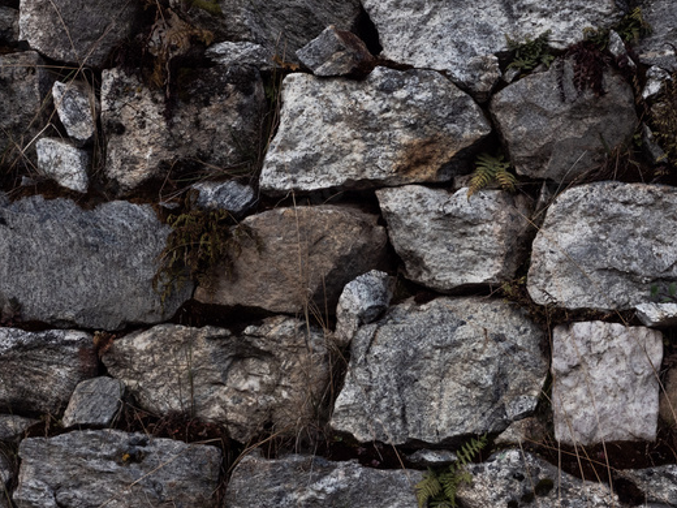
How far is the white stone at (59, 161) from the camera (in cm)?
302.1
